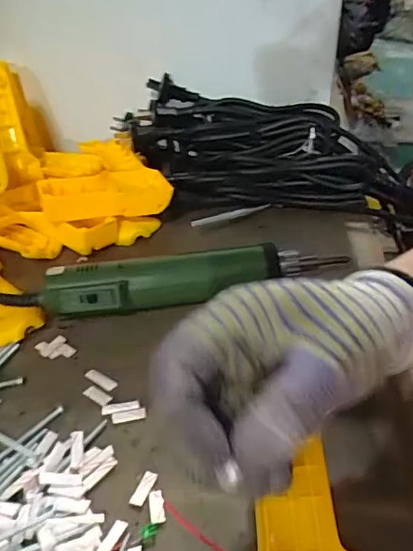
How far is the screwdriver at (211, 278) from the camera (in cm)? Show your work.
Opposite edges: (39, 294), (349, 261)
True span across the view ≈ 25.0 cm
Apparent span = √((349 − 39)² + (294 − 261)²) = 312 px
Focal length ≈ 490 px
Distance = focal length × true span / apparent span = 490 × 25.0 / 312 = 39.3 cm
